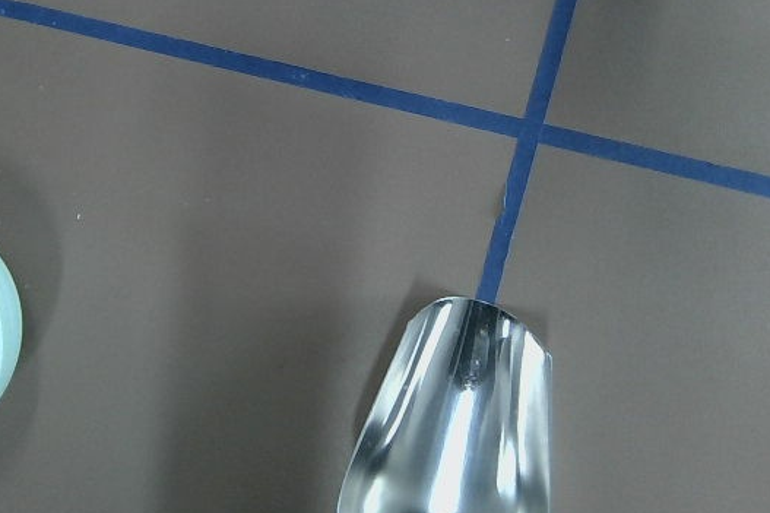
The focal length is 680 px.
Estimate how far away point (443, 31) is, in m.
0.343
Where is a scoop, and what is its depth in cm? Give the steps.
Pixel: (450, 458)
Edges: (370, 414), (548, 414)
Apparent span = 548 - 370 = 178 px
Real span ≈ 8.7 cm
Depth = focal length × real span / apparent span = 680 × 8.7 / 178 = 33.2 cm
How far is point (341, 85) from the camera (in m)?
0.349
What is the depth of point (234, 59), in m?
0.355
